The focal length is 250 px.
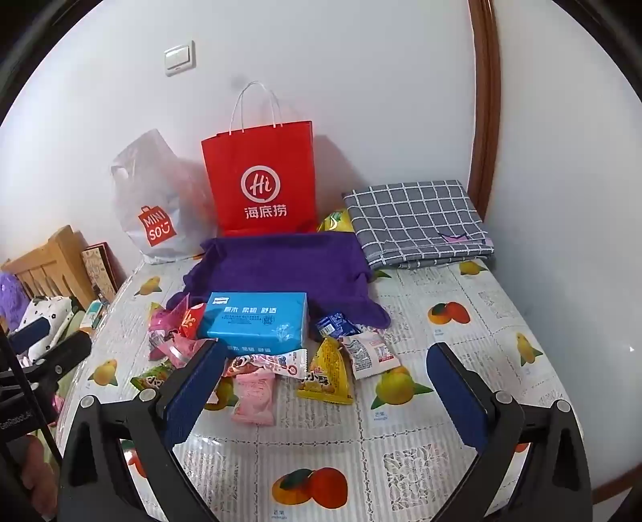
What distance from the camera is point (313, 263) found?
1.674 feet

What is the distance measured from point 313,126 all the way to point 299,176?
169 millimetres

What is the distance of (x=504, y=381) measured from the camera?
0.269 metres

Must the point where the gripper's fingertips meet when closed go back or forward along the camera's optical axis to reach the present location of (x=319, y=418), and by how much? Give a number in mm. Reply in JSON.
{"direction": "forward", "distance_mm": 136}

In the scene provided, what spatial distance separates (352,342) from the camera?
34.2 centimetres

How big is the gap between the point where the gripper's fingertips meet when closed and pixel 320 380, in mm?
182

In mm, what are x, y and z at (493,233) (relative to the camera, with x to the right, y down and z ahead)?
(488, -115, 597)

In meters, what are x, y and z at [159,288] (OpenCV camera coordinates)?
(-0.374, 0.034, 0.465)

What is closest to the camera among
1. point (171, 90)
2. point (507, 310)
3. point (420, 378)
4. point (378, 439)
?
point (378, 439)

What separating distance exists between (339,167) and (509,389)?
601 mm

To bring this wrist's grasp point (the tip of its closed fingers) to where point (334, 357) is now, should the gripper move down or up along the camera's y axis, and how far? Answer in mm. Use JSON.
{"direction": "down", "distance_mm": 66}

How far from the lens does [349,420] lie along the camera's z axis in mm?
261

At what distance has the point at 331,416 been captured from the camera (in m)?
0.265

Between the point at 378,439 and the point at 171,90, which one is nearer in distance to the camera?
the point at 378,439

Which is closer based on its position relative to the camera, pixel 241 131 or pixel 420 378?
pixel 420 378

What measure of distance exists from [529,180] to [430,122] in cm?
29.7

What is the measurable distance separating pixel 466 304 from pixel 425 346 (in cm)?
13.6

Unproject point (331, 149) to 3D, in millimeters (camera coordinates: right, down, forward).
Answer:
(12, -308, 565)

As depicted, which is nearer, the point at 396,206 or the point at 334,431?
the point at 334,431

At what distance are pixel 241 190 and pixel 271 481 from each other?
0.515m

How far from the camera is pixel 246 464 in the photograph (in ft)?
0.700

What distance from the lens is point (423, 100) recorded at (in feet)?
1.597

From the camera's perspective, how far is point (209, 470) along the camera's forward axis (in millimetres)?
200

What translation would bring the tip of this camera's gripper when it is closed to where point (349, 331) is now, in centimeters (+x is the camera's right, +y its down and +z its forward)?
(3.4, 4.9, 23.0)

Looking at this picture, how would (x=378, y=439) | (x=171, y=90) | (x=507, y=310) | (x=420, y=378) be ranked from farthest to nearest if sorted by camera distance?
(x=171, y=90) → (x=507, y=310) → (x=420, y=378) → (x=378, y=439)

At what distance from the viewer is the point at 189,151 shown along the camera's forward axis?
1.713ft

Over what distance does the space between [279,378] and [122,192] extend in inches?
20.33
